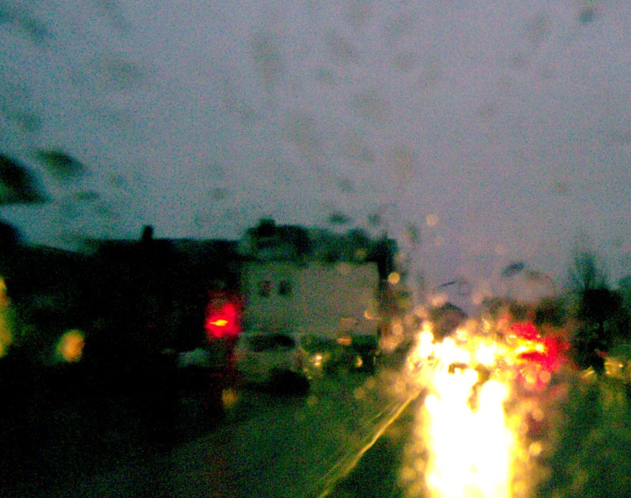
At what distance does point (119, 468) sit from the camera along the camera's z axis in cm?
701

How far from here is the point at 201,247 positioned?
3622cm

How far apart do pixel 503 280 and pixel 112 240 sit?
970 inches

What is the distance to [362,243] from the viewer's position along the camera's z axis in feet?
111

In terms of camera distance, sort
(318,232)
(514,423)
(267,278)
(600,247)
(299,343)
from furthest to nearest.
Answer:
1. (318,232)
2. (267,278)
3. (600,247)
4. (299,343)
5. (514,423)

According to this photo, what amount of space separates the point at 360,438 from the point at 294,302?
23.4 meters

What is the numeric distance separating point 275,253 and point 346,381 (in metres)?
14.0

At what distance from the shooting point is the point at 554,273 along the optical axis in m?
29.5

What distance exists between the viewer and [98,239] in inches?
1486

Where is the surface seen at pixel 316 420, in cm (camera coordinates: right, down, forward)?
(1, 349, 1051)

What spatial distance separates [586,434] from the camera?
779 cm

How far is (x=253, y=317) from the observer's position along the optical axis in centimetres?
3209

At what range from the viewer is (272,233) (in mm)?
35903

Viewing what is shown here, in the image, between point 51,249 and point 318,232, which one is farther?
point 318,232

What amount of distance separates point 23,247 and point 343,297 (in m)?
17.3

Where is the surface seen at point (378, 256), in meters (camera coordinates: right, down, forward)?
(3.89, 0.41, 31.44)

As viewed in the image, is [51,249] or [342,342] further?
[342,342]

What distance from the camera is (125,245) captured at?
37119mm

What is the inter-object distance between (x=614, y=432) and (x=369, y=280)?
23470 millimetres

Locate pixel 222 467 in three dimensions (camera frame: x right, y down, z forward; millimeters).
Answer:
(-1166, 2809, 6791)

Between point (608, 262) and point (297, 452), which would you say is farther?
point (608, 262)

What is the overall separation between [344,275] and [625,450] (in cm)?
2525

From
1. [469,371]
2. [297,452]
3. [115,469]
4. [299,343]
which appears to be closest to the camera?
[115,469]
